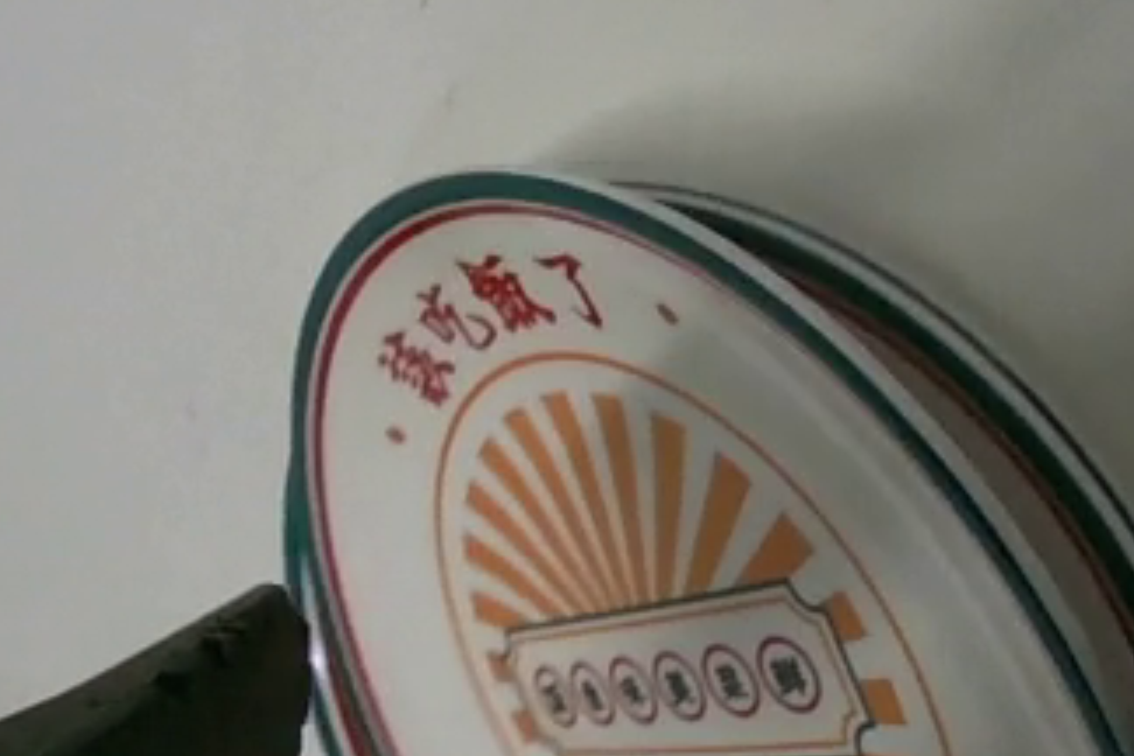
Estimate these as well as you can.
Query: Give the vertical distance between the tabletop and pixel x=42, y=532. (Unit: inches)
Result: 0.0
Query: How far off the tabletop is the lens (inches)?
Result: 6.6
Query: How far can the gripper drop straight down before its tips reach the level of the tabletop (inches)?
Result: 2.4
